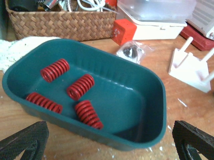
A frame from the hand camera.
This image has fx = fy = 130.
- How big is the sideways gap from the hand to the teal tray near [152, 83], and which way (cm)? A rough figure will do.
- right by 8 centimetres
- how far ahead along the gripper direction is the wicker basket near [60, 21]
Answer in cm. A rough figure will do.
- 26 centimetres
- Relative to my fingertips, how far to the side is the wicker basket near [60, 21] (cm)? A rough figure will do.
- left by 12 centimetres
- To get the wicker basket near [60, 21] straight ahead of the gripper, up or down in its camera view?
- up
- Estimate the distance from the camera to the teal tray near [152, 83]. Answer in cm. A rough figure will do.
- 26 centimetres
